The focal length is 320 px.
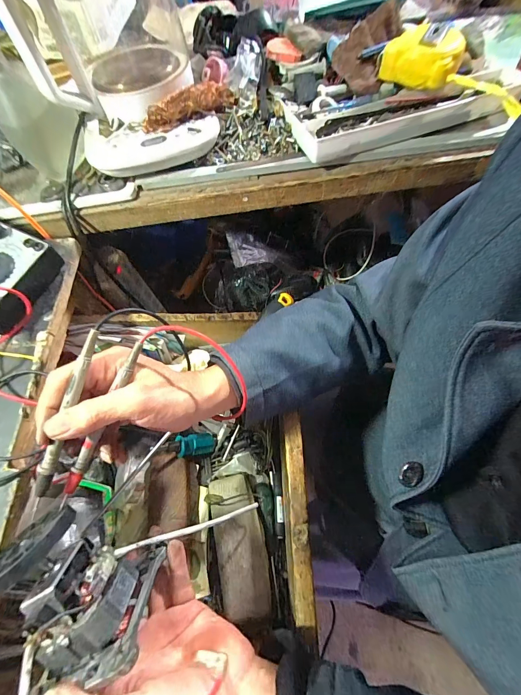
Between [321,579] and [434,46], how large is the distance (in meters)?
0.700

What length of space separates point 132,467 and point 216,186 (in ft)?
1.236

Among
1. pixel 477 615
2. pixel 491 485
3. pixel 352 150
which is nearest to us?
pixel 477 615

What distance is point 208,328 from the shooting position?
1.518 feet

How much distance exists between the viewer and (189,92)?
1.283 feet

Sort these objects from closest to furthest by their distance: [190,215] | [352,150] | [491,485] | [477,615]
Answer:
[477,615], [491,485], [352,150], [190,215]

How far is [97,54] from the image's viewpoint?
18.09 inches

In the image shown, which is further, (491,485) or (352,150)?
(352,150)

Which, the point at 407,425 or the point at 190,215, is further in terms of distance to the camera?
the point at 190,215

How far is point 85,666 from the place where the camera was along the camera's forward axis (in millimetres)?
222

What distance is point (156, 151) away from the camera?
1.268ft

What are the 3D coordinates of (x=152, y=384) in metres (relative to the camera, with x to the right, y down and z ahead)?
(-0.087, 0.029, 0.259)

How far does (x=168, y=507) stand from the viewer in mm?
401

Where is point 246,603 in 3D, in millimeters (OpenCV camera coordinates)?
(-16, 277, 349)

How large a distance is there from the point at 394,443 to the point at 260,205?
0.320m

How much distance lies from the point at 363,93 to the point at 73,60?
1.112ft

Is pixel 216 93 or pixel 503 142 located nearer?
pixel 503 142

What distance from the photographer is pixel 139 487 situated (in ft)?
1.383

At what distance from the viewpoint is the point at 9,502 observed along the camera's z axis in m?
0.270

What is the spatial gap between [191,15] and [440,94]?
0.498 meters

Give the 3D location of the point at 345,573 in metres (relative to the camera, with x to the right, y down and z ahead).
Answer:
(0.124, 0.330, 0.471)

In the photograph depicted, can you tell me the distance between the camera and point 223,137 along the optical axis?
412mm

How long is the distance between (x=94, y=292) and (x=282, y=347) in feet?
1.044
